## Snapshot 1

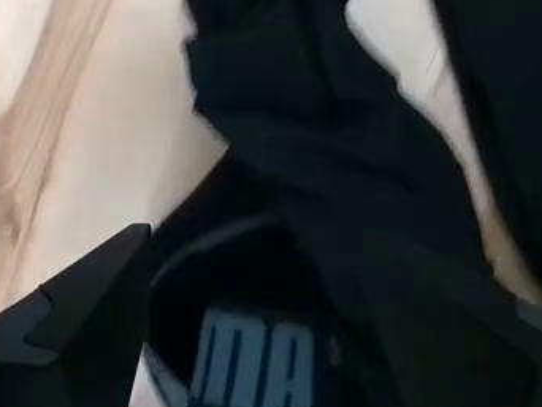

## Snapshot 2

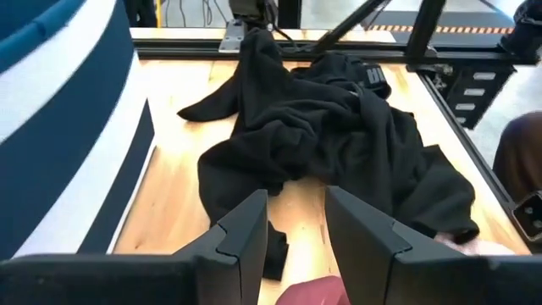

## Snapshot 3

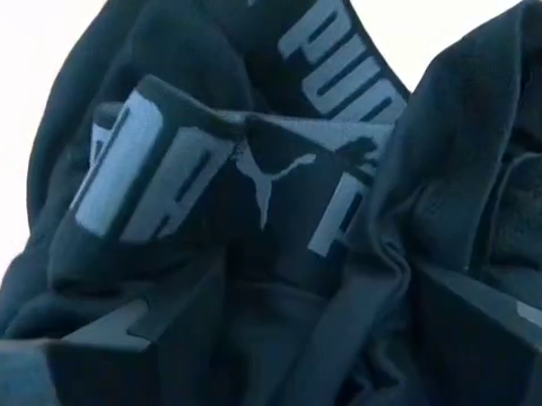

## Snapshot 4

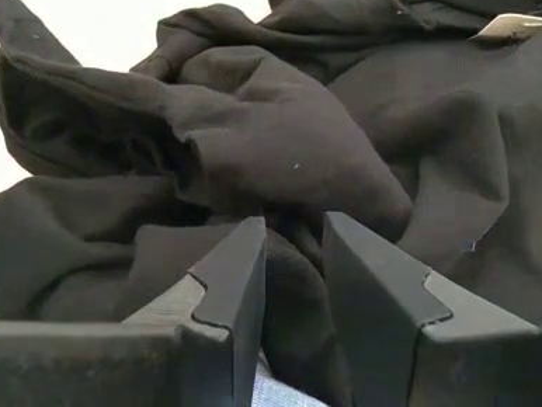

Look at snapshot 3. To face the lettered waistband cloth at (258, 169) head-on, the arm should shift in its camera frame up.
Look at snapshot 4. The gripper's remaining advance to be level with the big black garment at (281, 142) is 33 mm.
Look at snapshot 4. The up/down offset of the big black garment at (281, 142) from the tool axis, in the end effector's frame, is 14 mm up.
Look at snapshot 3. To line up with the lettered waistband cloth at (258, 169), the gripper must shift left.
